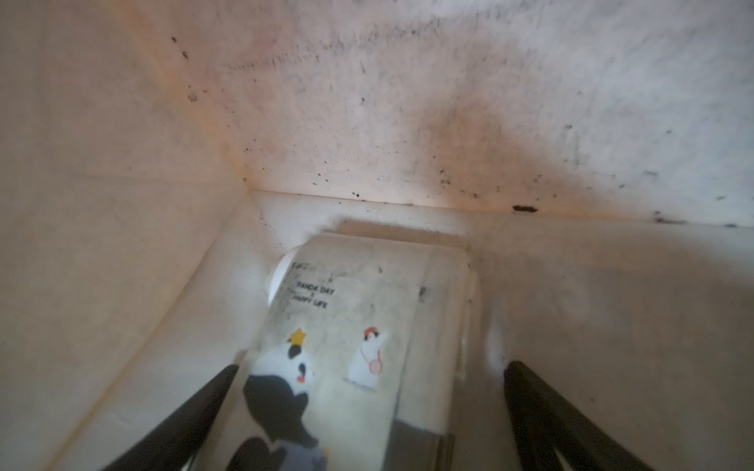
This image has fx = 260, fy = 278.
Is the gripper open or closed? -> The gripper is open, with its two dark fingers apart.
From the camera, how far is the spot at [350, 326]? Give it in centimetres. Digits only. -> 8
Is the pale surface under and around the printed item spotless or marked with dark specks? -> Marked with dark specks
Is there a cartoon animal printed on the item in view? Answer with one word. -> Yes
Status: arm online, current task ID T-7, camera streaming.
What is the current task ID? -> The current task ID is T-7.
